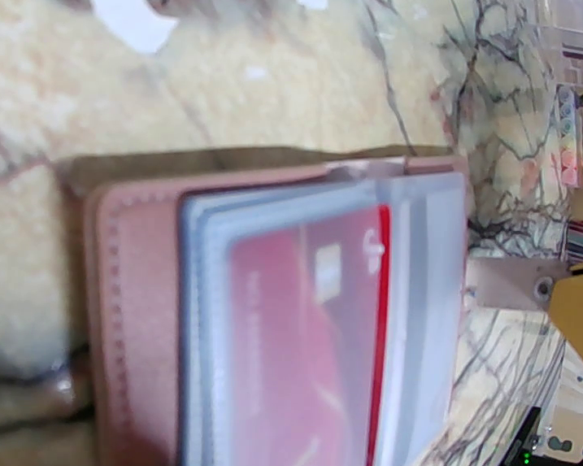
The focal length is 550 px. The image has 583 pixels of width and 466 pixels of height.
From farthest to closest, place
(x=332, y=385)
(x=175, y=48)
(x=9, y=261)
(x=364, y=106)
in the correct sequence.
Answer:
(x=364, y=106) > (x=332, y=385) > (x=175, y=48) > (x=9, y=261)

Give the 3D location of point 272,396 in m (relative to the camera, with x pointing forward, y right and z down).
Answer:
(0.102, -0.003, 0.031)

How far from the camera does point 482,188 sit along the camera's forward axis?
23.8 centimetres

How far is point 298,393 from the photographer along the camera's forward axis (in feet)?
0.355

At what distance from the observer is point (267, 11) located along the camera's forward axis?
10.9 centimetres

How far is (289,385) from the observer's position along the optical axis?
0.106 metres

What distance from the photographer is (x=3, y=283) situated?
0.068 m

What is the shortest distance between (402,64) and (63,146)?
119mm

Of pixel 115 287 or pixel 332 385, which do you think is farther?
pixel 332 385

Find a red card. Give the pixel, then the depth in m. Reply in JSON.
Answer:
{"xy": [306, 347], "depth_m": 0.109}

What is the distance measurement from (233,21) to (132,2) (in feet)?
0.081

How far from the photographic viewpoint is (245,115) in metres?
0.106

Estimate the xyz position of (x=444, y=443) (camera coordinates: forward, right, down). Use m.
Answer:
(0.233, 0.076, 0.097)

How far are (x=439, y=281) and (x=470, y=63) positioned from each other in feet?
0.357

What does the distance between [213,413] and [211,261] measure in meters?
0.027

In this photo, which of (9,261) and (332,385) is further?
(332,385)

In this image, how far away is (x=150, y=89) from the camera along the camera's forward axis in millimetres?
86

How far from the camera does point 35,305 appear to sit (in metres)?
0.072
